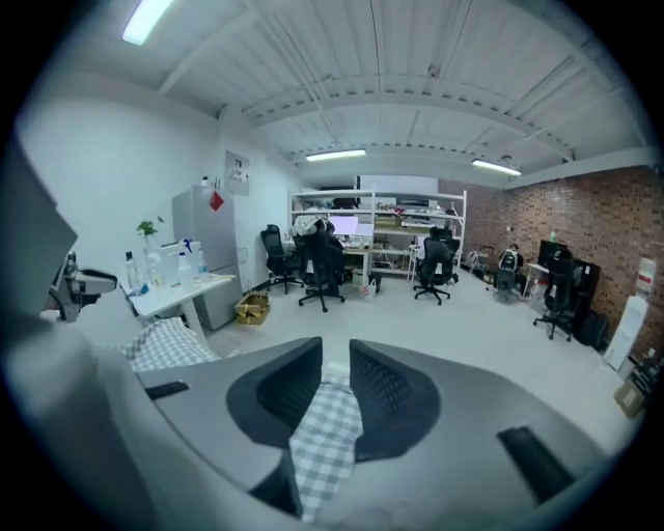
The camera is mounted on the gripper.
**Question:** If I'm looking through this camera, how far away is the surface at (325, 130)?
A) 1.3 meters
B) 2.3 meters
C) 4.2 meters
D) 7.7 meters
**Answer:** B

**Question:** Distance from camera: which is greater, the surface at (266, 340) or the surface at (360, 292)?
A) the surface at (360, 292)
B) the surface at (266, 340)
**Answer:** A

**Question:** Need to know the nearer one: the surface at (438, 151) or the surface at (380, 333).
A) the surface at (438, 151)
B) the surface at (380, 333)
**Answer:** B

**Question:** Estimate how far from the lens the surface at (308, 234) is.
A) 3.4 meters
B) 1.7 meters
**Answer:** B

**Question:** Checking: how far is the surface at (354, 274) from my camera right now?
A) 8.9 meters
B) 2.9 meters
C) 15.4 meters
D) 5.1 meters
**Answer:** B

**Question:** Work out how far the surface at (380, 333) is from the surface at (266, 340).
A) 2.5 meters
B) 1.2 meters
**Answer:** B

**Question:** Could you tell me how far apart the surface at (308, 234) and the surface at (438, 151) really are?
A) 1.6 meters
B) 3.3 meters
C) 6.9 meters
**Answer:** B

